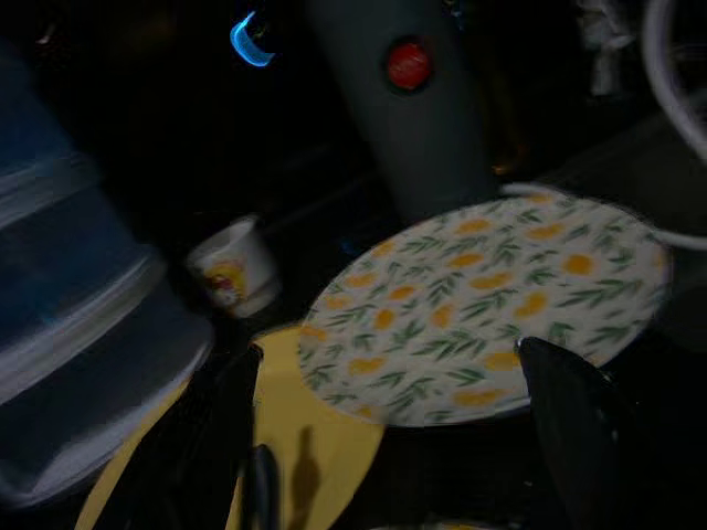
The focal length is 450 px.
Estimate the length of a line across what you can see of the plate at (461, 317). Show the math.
Physical size ≈ 18.2 cm
Endpoints: (302, 370), (664, 250)
Apparent size = √((664 − 302)² + (370 − 250)²) = 381 px
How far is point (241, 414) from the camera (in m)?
0.093
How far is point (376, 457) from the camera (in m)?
0.239
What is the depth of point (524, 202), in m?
0.289
